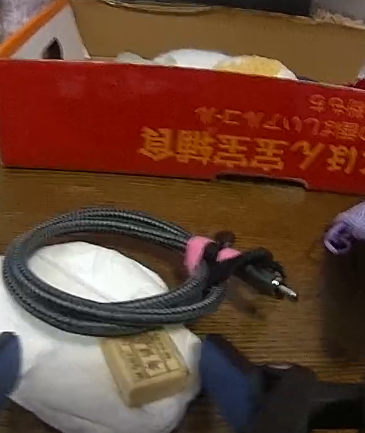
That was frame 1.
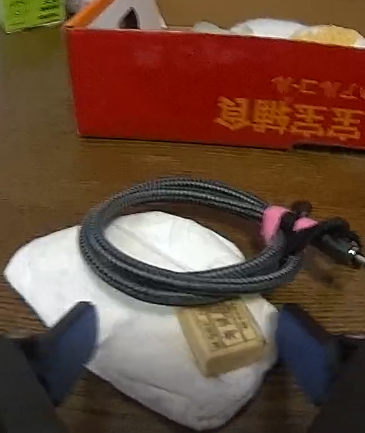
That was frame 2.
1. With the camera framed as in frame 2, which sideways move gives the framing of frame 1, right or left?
right
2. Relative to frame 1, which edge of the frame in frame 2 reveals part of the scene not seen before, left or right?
left
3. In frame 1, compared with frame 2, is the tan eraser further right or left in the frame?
left
